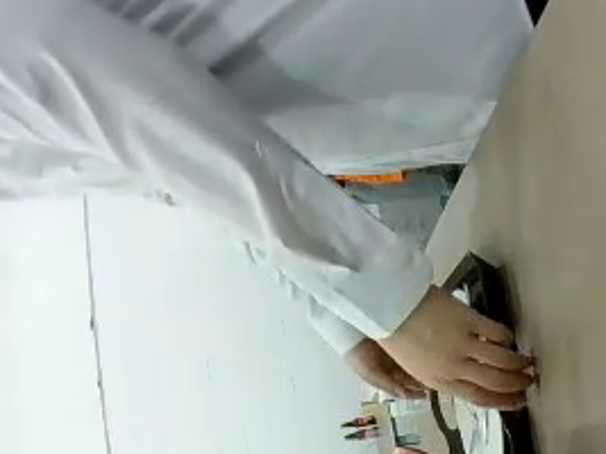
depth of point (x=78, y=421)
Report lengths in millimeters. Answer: 4433 mm
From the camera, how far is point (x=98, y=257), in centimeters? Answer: 470.4 cm
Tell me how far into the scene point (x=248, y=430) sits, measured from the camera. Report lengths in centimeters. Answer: 454.4 cm
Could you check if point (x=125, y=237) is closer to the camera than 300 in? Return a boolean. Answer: True
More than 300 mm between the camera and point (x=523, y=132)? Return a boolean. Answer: True
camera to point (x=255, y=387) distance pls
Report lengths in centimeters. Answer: 461.2 cm
